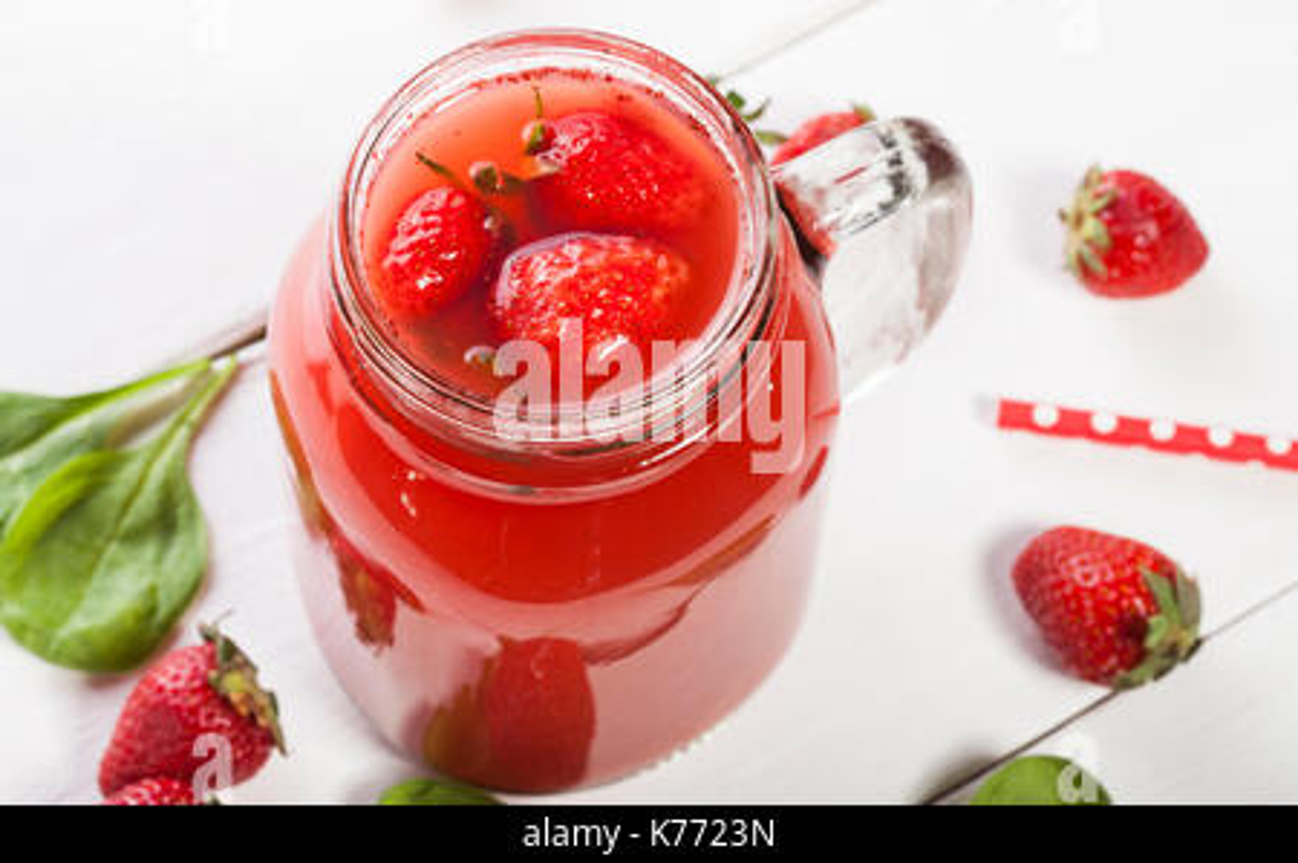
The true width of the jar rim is 7 cm.
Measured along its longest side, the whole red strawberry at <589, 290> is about 3 cm.
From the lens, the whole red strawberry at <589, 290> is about 35 cm away.
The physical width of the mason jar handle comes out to 3 cm.
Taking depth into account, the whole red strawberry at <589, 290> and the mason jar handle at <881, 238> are 10 cm apart.
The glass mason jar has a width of 10 cm.
